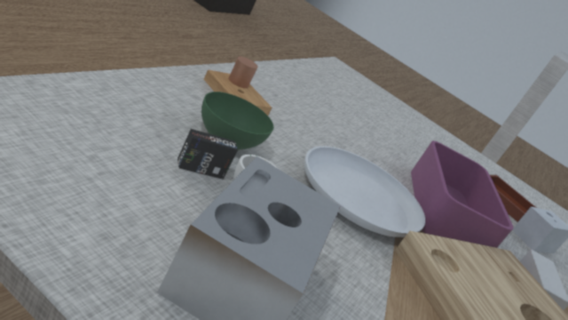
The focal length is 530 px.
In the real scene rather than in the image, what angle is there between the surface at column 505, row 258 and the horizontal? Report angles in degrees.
0 degrees
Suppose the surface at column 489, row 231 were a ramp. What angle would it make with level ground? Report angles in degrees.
90 degrees
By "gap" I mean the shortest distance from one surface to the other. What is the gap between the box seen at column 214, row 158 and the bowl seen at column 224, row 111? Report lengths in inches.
1.2 in
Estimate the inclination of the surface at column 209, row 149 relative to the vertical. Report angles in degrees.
0 degrees
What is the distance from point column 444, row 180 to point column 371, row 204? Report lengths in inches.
4.7 in
